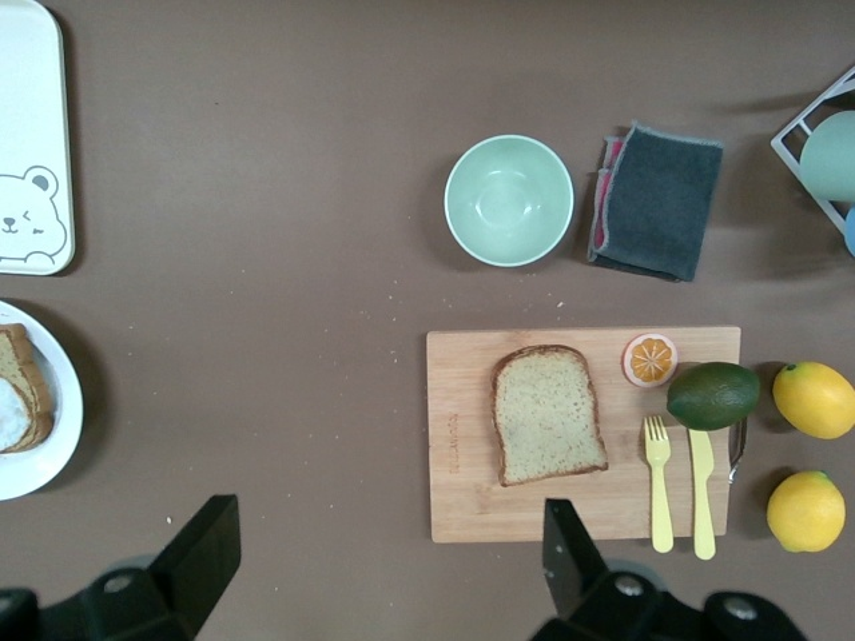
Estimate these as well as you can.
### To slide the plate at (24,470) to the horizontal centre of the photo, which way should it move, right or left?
right

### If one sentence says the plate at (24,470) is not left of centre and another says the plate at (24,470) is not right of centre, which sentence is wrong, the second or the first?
the first

